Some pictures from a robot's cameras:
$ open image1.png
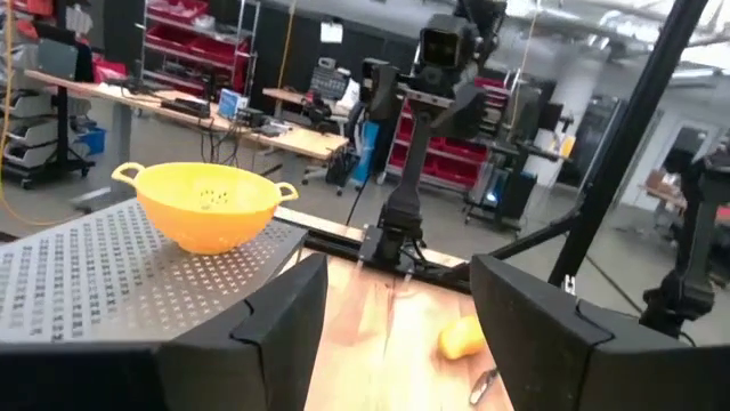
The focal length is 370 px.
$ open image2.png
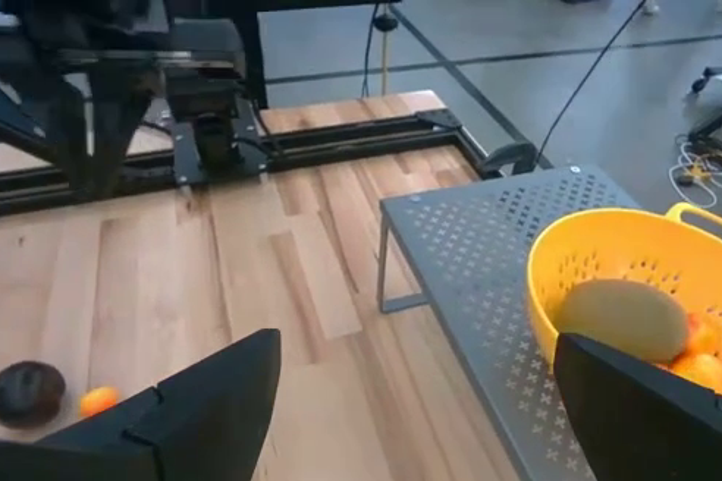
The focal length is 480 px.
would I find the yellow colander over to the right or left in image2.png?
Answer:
Right.
